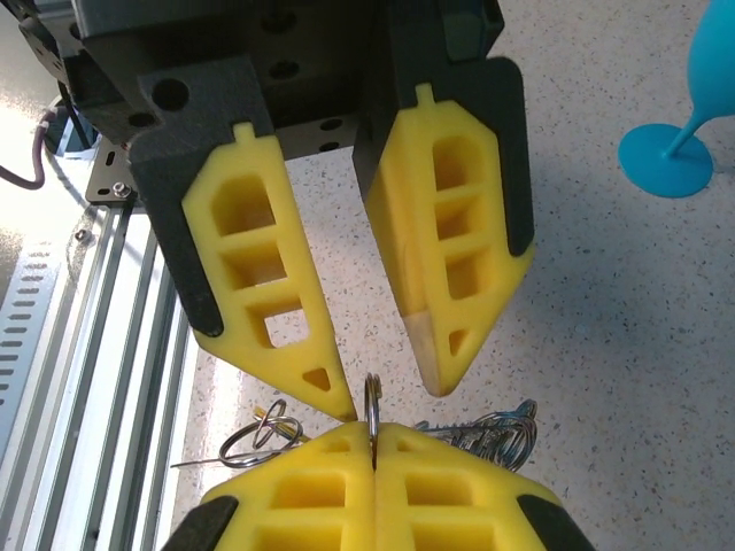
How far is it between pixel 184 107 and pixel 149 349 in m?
0.298

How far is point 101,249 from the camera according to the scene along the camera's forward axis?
0.372 m

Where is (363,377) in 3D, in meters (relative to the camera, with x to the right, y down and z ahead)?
(-0.004, 0.069, 0.319)

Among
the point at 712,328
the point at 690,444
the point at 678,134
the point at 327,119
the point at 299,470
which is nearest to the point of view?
the point at 299,470

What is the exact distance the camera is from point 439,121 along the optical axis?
3.55 inches

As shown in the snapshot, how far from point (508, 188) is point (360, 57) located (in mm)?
44

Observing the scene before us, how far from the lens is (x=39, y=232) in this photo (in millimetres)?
382

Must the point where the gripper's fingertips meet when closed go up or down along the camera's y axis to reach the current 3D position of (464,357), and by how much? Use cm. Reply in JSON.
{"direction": "up", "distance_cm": 1.7}

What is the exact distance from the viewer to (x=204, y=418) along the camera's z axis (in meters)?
0.314

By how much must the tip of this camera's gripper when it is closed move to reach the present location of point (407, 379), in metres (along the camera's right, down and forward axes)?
(0.025, 0.035, 0.224)

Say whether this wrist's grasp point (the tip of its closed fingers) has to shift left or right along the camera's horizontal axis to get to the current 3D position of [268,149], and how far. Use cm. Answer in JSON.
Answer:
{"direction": "left", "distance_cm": 2.0}

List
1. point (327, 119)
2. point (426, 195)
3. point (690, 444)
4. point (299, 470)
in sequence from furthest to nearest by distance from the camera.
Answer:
point (690, 444) > point (327, 119) > point (426, 195) > point (299, 470)

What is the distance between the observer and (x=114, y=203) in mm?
384

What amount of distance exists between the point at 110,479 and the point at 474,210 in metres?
0.323

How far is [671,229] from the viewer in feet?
1.148

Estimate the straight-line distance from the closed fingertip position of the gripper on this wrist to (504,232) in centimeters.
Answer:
5.3

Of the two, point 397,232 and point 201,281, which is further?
point 397,232

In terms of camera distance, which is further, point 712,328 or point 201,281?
point 712,328

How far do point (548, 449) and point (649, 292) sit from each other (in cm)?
14.2

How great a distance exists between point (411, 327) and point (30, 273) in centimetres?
38.4

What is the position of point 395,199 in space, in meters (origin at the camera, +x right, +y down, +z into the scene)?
(0.006, -0.019, 0.106)

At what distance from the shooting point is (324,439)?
8.2cm

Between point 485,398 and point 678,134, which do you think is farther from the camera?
point 678,134

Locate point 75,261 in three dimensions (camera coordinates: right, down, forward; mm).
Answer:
(-243, -16, 369)

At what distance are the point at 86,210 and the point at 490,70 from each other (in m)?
0.402

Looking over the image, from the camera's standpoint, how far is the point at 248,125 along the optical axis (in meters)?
0.083

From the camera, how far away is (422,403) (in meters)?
0.310
